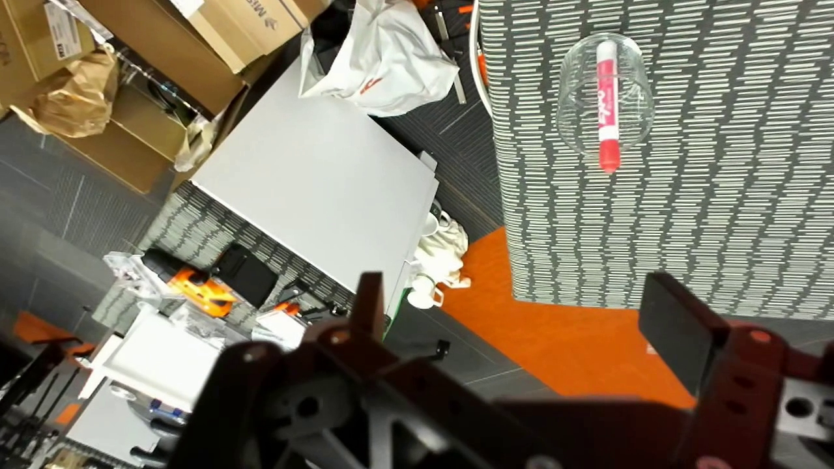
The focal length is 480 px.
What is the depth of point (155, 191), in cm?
175.8
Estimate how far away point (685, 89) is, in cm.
47.0
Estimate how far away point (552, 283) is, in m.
0.70
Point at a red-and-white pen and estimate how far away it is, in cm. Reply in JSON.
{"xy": [606, 49], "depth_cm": 45.4}
